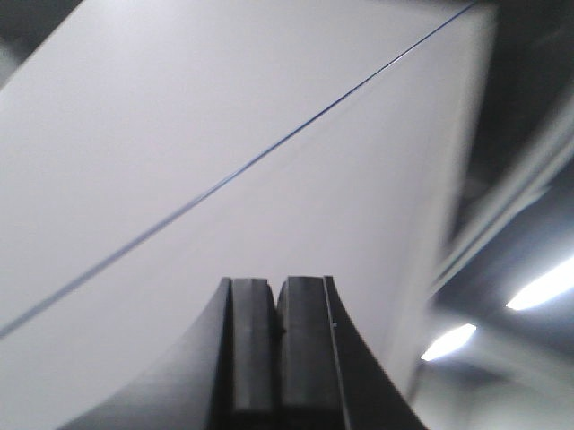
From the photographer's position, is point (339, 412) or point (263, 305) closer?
point (339, 412)

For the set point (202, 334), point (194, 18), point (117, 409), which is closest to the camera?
point (117, 409)

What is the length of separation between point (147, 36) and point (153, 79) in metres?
0.116

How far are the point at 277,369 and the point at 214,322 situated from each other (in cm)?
1.8

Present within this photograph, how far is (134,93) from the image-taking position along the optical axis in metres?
0.736

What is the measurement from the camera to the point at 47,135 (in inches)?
26.76

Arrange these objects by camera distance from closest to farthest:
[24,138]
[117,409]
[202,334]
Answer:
1. [117,409]
2. [202,334]
3. [24,138]

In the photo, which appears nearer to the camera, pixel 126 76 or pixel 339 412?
pixel 339 412

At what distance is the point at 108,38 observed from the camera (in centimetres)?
80.6

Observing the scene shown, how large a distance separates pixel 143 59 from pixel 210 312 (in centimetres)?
76.6

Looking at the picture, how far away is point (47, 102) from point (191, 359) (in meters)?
0.748

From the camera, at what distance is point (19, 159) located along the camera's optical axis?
65.2cm

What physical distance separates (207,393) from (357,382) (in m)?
0.026

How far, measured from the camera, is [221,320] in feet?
0.313

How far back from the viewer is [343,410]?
7.2 cm

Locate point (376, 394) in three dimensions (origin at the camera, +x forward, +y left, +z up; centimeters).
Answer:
(7.6, -1.7, -3.4)

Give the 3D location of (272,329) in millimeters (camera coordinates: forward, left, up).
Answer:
(95, 1, -29)

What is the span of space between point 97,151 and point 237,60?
29.7 cm

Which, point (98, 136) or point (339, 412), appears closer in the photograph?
point (339, 412)

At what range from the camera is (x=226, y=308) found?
0.329ft

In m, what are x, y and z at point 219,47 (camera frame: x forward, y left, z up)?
(0.816, 0.105, 0.270)

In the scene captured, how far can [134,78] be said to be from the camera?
2.480 ft

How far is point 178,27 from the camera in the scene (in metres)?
0.837
